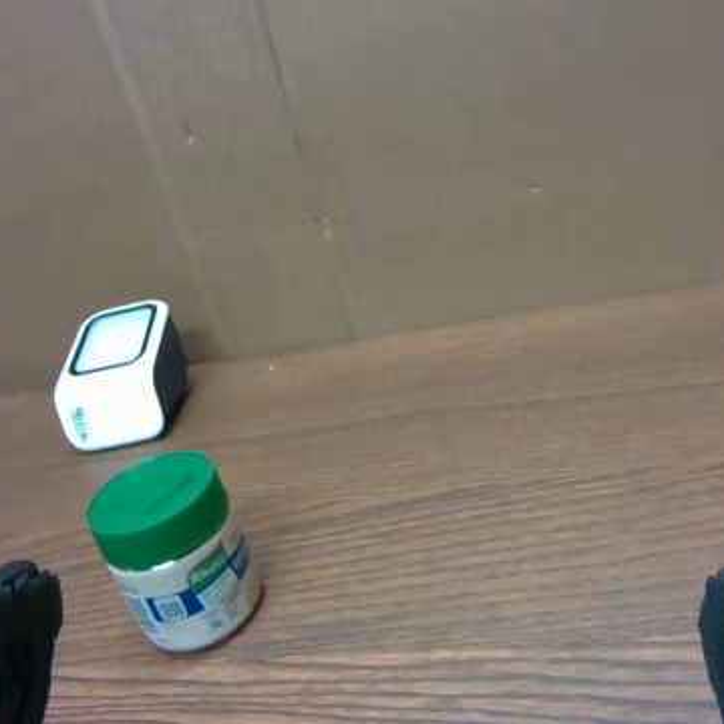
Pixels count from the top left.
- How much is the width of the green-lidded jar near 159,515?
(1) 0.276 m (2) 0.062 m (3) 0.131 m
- 2
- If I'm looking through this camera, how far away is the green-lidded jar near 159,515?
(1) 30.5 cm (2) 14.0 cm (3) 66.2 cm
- 1
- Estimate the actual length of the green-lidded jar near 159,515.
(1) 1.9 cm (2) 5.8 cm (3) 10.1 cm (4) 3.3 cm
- 3
